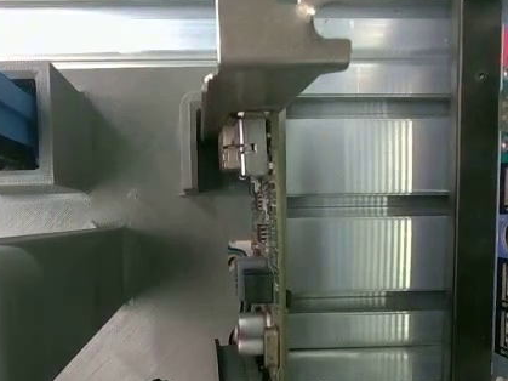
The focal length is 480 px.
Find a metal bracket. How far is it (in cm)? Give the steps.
Pixel: (273, 52)
Edge pixels: (218, 52), (349, 58)
Size in the image = sqrt((349 - 218)**2 + (58 - 52)**2) = 131 px
True size ~ 1.8 cm
Distance = focal length * true size / size in the image = 480 * 1.8 / 131 = 6.6 cm
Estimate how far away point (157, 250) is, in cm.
18.9
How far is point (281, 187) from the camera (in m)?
0.11
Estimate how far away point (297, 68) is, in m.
0.07
